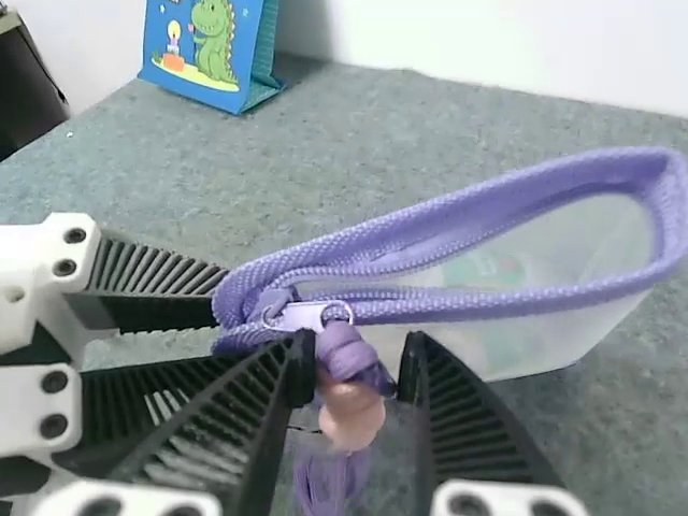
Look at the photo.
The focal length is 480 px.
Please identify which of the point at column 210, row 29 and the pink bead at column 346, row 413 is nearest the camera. pink bead at column 346, row 413
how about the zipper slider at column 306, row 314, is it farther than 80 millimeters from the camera yep
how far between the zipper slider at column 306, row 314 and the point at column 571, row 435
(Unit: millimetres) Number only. 206
